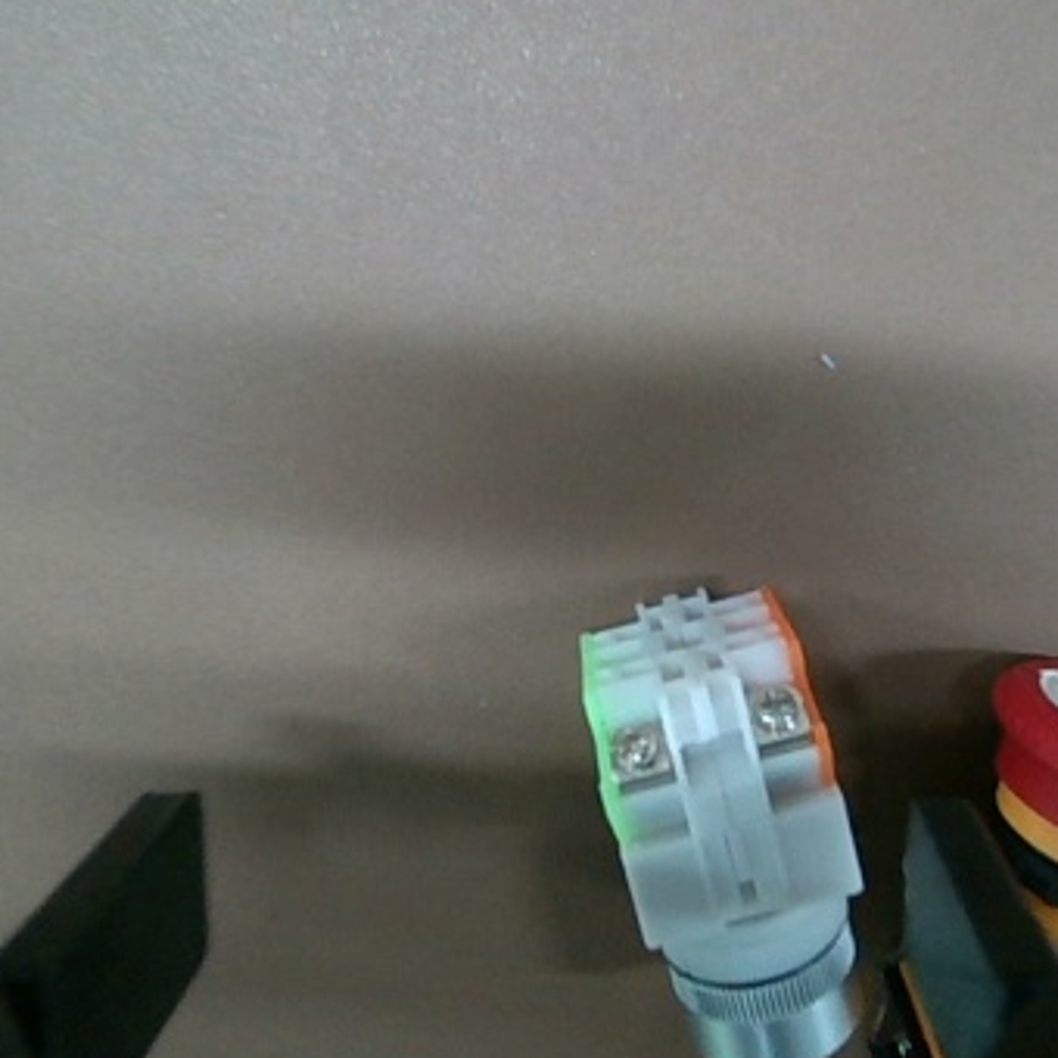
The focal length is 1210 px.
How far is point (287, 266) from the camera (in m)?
0.174
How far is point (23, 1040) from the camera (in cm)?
10.3
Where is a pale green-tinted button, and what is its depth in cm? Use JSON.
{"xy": [714, 807], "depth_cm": 16.1}
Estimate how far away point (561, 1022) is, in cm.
19.9
